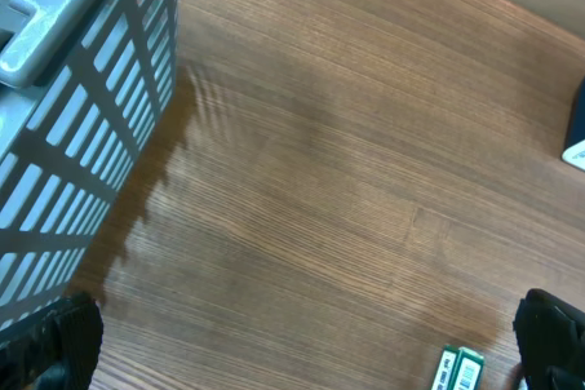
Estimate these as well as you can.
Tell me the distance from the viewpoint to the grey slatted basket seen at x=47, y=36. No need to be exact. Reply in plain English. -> The grey slatted basket is at a depth of 11 cm.
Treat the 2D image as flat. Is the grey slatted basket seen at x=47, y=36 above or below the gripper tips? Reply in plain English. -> The grey slatted basket seen at x=47, y=36 appears above the gripper tips in the 2D image.
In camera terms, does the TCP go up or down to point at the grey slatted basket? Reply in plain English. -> Going by the hand-eye camera, the hand must shift toward the grey slatted basket up.
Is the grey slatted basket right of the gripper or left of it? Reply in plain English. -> The grey slatted basket is positioned to the gripper's left.
